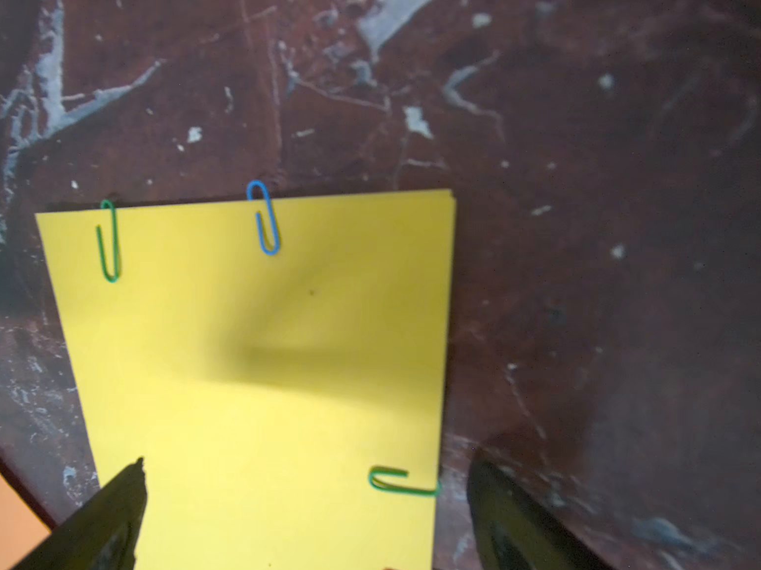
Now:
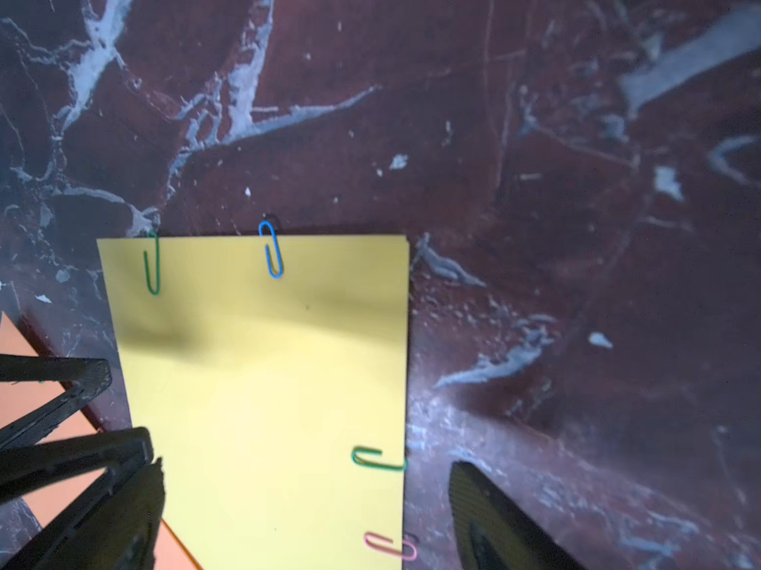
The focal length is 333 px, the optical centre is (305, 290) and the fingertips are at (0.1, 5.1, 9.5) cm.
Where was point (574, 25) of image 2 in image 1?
out of view
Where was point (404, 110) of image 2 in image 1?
[189, 81]
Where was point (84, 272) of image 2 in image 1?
out of view
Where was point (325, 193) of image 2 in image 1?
[140, 175]
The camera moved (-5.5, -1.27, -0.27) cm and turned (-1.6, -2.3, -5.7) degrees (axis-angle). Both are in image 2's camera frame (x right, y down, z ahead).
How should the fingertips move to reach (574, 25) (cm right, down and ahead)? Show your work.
Same point in image 1: out of view, so can't triangulate
Depth ≈ 8.2 cm
Right of the camera ≈ 6.7 cm
Down from the camera ≈ -6.1 cm
Offset = (right, down, depth) − fingertips = (6.7, -6.1, 8.2) − (0.1, 5.1, 9.5) = (6.6, -11.2, -1.3) cm
Between the fingers? no
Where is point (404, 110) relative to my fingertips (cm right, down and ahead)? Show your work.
Same point in image 1: (189, 81)
Lens distortion: small
Without the rotation = (189, 81) rotated by (1.6, 2.3, 5.7) degrees = (224, 60)
Parallax in x = 224 − 404 = -180 px
Pixels from centre = 224 − 305 = -81 px
Depth = (focal length × move right − pixels from centre × move ahead) ÷ parallax = (333 × (-5.5) − (-81) × (-0.27)) ÷ (-180) = (-1831.5 − 21.87) ÷ (-180) = -1853.37 ÷ (-180) = 10.3 cm
Right of the camera ≈ 3.1 cm
Down from the camera ≈ -5.2 cm
Offset = (right, down, depth) − fingertips = (3.1, -5.2, 10.3) − (0.1, 5.1, 9.5) = (3.0, -10.3, 0.8) cm
Between the fingers? no
